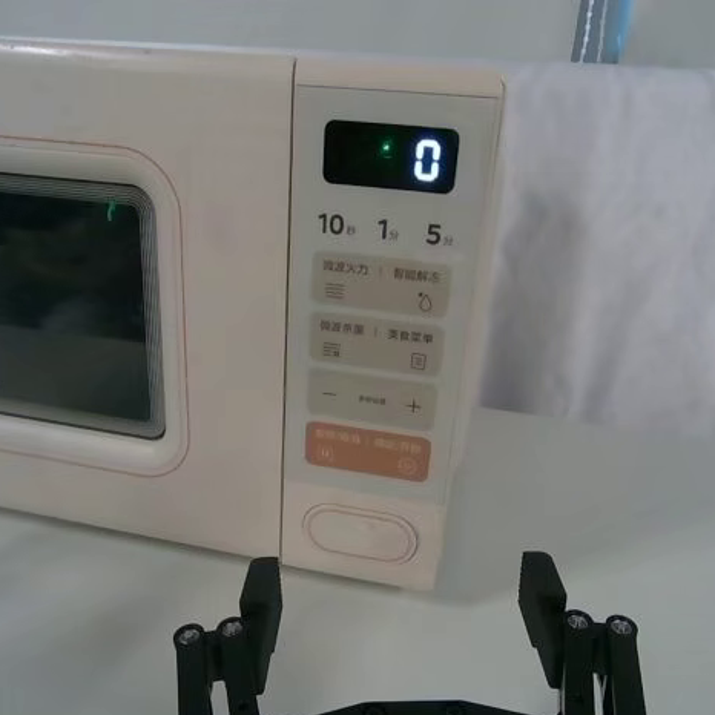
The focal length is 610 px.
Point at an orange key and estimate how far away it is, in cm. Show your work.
Position in the image: (370, 454)
Edge pixels: (305, 441), (428, 461)
Apparent size = √((428 - 305)² + (461 - 441)²) = 125 px
True size ≈ 5.7 cm
Distance from the camera = focal length × true size / apparent size = 610 × 5.7 / 125 = 27.8 cm
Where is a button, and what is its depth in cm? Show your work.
Position in the image: (364, 534)
Edge pixels: (304, 522), (416, 544)
Apparent size = √((416 - 304)² + (544 - 522)²) = 114 px
True size ≈ 5.6 cm
Distance from the camera = focal length × true size / apparent size = 610 × 5.6 / 114 = 30.0 cm
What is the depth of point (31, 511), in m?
0.332
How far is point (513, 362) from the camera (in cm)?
63.6
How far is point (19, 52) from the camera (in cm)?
23.9
